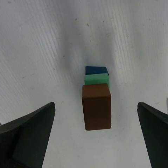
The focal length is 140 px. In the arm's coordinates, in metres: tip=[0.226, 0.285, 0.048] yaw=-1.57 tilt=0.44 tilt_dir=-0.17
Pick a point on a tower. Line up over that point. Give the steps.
Tower: at (96, 105)
Going straight down, the gripper lands at: (97, 102)
Offset right in the image ≈ -0.001 m
Offset up in the image ≈ 0.004 m
Image right, in the arm's axes = (cos(yaw), sin(yaw)) = (cos(-1.57), sin(-1.57)) = (0.001, -1.000)
Image up, in the arm's axes = (-sin(yaw), cos(yaw)) = (1.000, 0.001)
Move = offset right × image right + offset up × image up = -0.001 × (0.001, -1.000) + 0.004 × (1.000, 0.001) = (0.004, 0.001) m
Target = tip + move = (0.226, 0.285) + (0.004, 0.001) = (0.230, 0.286) m
Length of the move = √(0.004² + 0.001²) = 0.004 m
Lined up before moving (within 0.02 m)? 0.004 < 0.02, so yes
